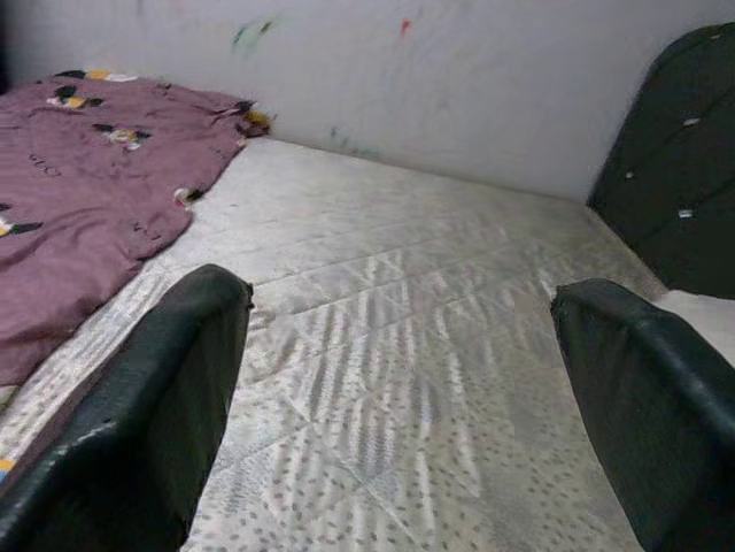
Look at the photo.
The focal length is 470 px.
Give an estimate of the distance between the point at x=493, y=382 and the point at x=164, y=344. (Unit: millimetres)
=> around 688 millimeters
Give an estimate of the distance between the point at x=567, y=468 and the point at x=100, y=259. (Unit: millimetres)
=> around 741 millimeters
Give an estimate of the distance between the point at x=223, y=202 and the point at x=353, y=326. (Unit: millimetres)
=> around 459 millimeters
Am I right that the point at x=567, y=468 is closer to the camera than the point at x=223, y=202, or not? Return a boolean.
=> true
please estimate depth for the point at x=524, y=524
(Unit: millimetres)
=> around 510 millimeters
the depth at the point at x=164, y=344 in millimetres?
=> around 66 millimeters
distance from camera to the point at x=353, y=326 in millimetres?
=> around 744 millimeters
